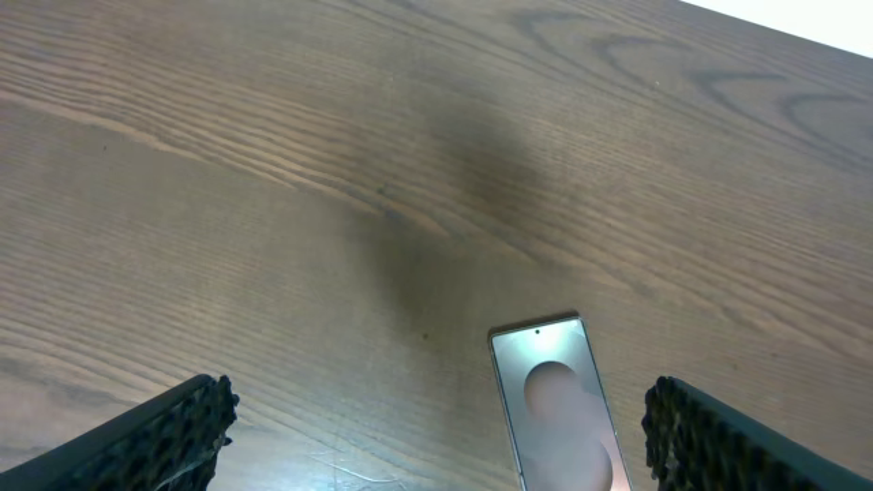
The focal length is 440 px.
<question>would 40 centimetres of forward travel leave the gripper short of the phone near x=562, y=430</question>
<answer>No</answer>
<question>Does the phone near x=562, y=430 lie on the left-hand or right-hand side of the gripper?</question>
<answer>right</answer>
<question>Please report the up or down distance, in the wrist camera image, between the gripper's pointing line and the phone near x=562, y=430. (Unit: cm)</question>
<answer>20 down</answer>
